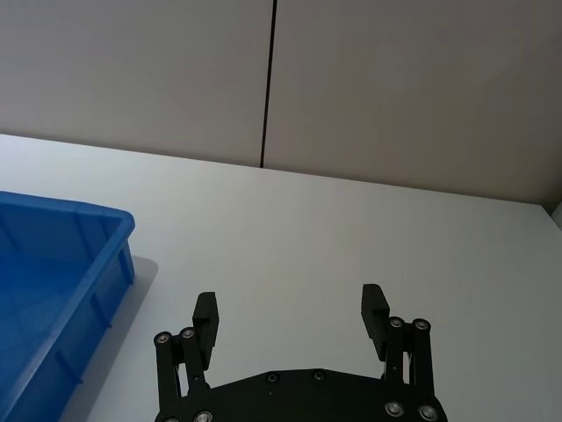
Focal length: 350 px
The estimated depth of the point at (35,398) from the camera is 205 mm.
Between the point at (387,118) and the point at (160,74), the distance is 298 mm.
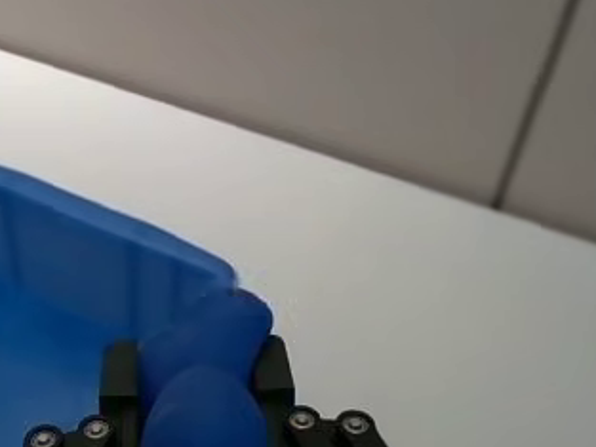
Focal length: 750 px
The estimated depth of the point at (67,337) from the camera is 369 mm.
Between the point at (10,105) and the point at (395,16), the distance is 276 mm.
